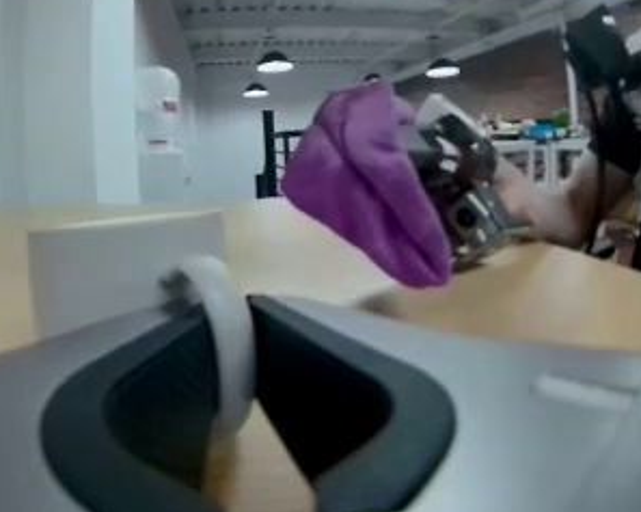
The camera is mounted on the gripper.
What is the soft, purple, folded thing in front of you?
A purple cloth
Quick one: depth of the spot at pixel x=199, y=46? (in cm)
370.2 centimeters
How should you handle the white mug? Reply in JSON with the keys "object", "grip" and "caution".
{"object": "white mug", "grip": "hold it firmly but gently by the handle", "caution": "keep it upright and avoid knocking it, as it may break or spill"}
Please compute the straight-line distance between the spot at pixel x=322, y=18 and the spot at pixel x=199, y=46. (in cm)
184.0 centimeters
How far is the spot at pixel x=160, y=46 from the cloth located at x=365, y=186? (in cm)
337.0 centimeters
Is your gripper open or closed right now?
Your gripper is closed around a white handle.
